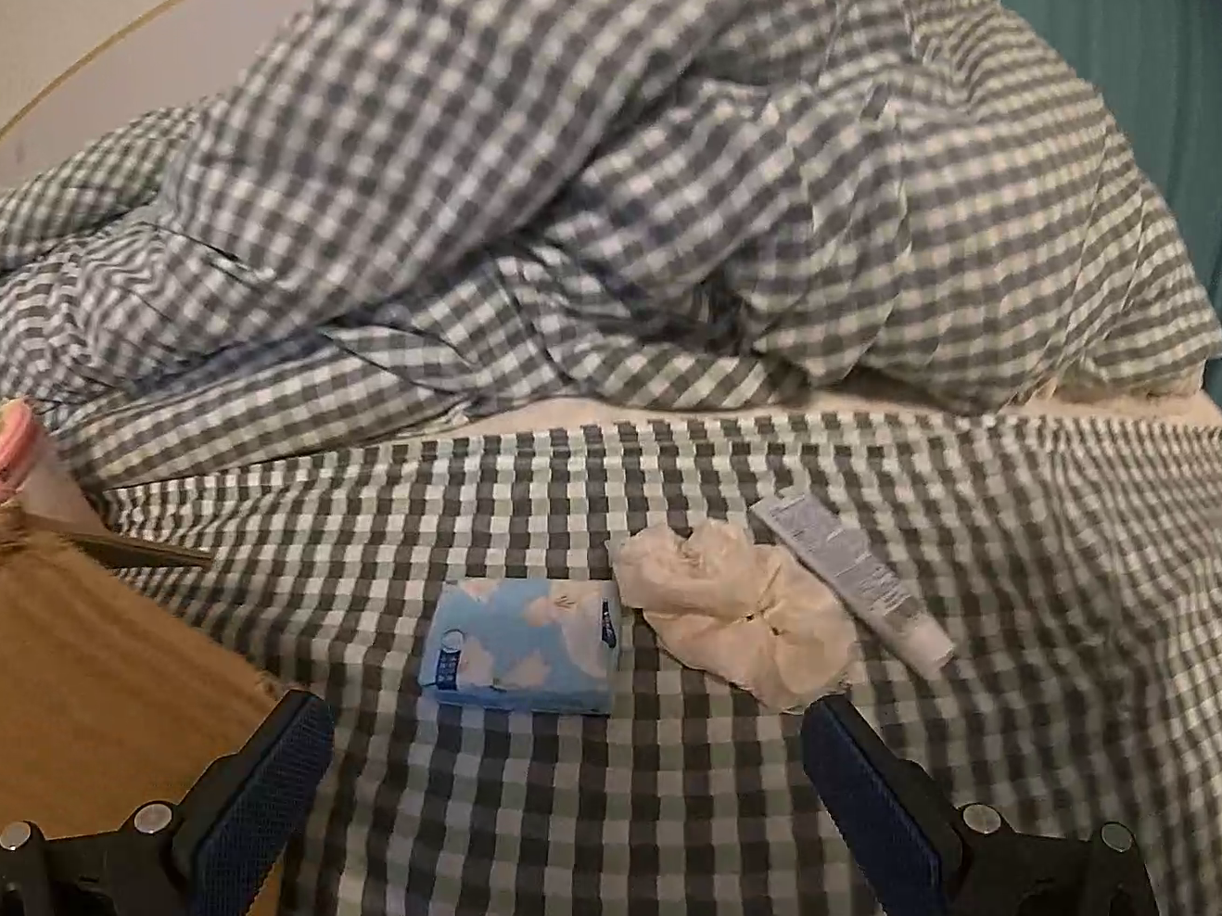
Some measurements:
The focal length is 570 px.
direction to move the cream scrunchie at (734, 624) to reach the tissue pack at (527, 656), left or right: left
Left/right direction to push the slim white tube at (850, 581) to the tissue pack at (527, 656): left.
